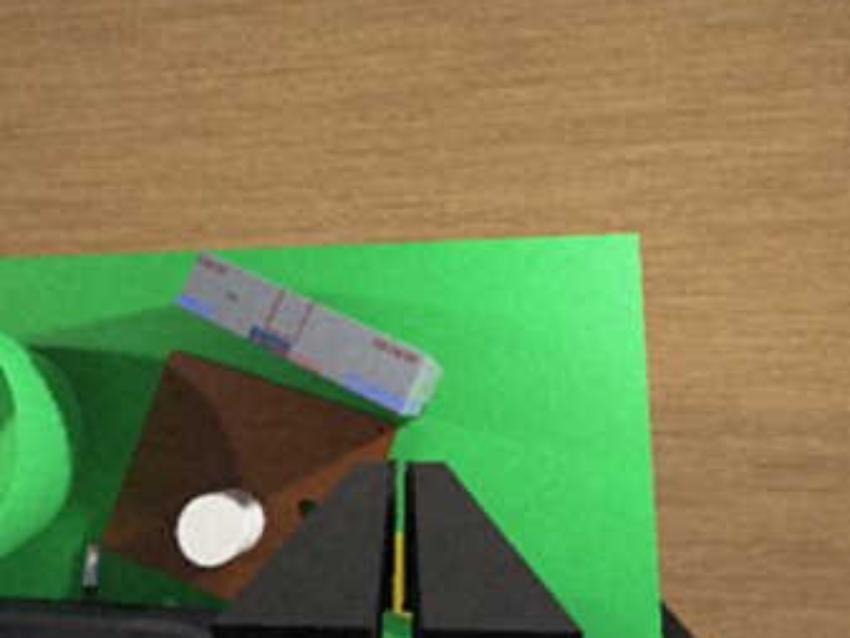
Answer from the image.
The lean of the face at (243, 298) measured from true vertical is 90°.
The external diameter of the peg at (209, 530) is 0.051 m.
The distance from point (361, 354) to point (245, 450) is 0.175 m.
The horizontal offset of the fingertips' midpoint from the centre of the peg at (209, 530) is 0.212 m.
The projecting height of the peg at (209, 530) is 0.046 m.
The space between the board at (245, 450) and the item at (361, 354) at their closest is 0.014 m.
